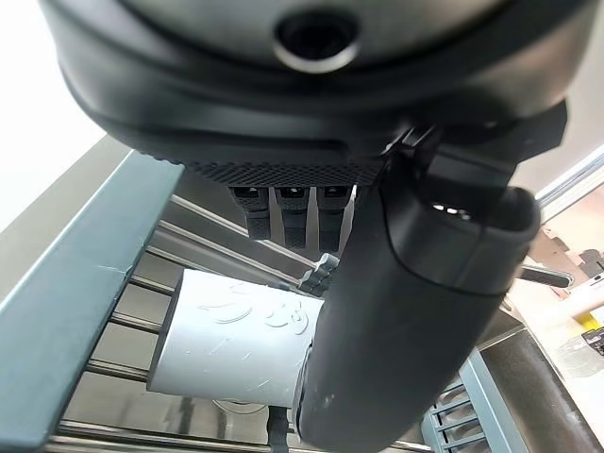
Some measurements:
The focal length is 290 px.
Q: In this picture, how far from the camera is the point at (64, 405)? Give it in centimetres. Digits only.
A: 7.3
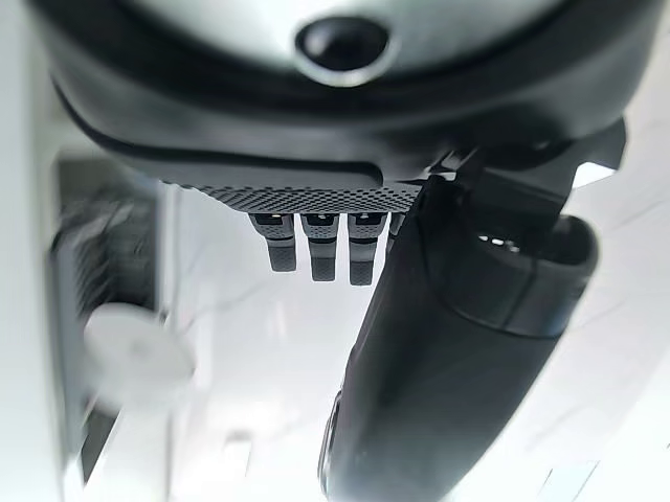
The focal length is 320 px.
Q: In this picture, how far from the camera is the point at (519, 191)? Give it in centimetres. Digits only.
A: 6.0
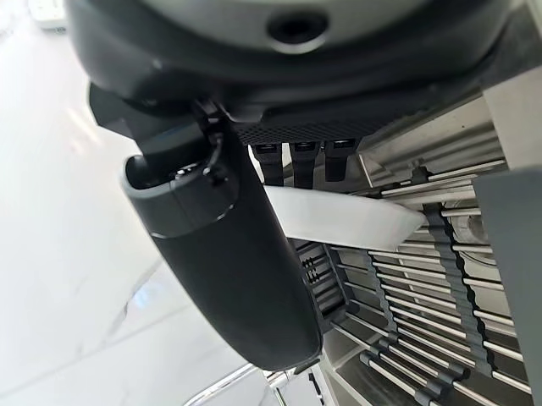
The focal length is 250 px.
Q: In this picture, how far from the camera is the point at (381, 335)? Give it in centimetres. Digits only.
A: 33.1
